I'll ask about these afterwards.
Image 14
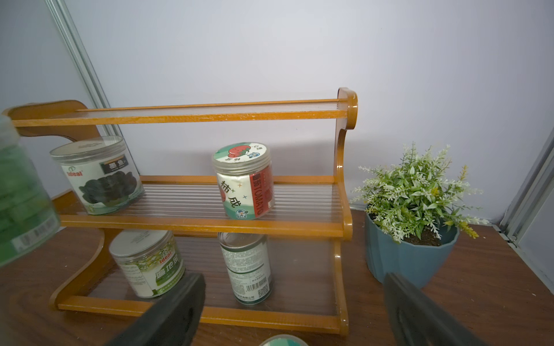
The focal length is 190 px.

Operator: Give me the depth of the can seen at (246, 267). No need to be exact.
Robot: About 284 mm.
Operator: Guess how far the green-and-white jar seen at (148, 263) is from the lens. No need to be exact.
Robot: I'd say 309 mm.
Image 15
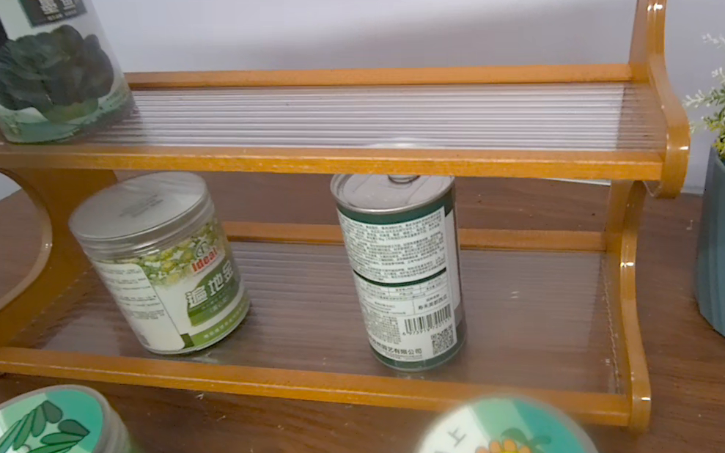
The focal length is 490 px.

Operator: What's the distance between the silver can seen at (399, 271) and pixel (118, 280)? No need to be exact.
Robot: Straight line: 193 mm.
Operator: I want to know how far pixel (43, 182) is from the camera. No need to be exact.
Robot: It's roughly 462 mm from the lens.
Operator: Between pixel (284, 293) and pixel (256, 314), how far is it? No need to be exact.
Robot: I get 30 mm.
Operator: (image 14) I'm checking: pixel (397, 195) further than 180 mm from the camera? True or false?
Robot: true
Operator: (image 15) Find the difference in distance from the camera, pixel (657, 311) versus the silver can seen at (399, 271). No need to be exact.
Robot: 67 mm, approximately.
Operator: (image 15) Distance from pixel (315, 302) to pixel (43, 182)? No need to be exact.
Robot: 240 mm
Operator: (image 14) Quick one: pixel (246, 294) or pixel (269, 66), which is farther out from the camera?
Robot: Pixel (269, 66), it's more distant.
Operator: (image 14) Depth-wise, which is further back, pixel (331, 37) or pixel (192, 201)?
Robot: Pixel (331, 37) lies farther out.
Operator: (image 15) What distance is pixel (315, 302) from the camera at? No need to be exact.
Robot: It's roughly 427 mm from the lens.
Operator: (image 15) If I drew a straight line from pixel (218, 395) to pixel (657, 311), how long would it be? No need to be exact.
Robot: Looks like 350 mm.
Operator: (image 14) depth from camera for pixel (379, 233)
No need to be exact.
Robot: 308 mm or so.
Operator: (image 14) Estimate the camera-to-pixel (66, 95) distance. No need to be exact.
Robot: The depth is 579 mm.
